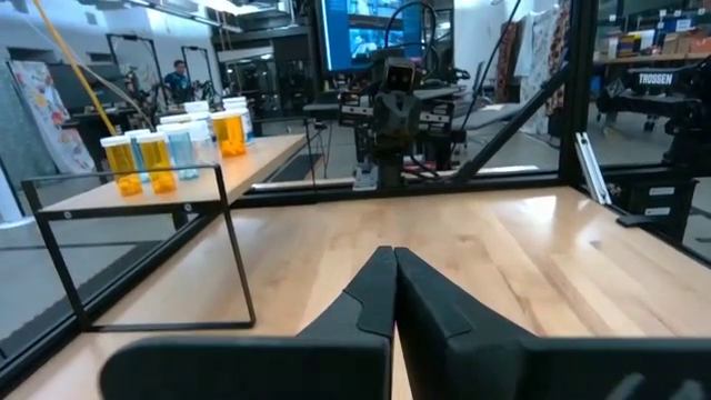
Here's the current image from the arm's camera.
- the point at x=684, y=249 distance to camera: 18 in
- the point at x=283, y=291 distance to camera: 18 in
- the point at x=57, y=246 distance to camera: 15 in
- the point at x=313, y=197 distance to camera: 30 in
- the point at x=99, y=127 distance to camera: 160 in
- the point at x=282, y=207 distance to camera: 30 in
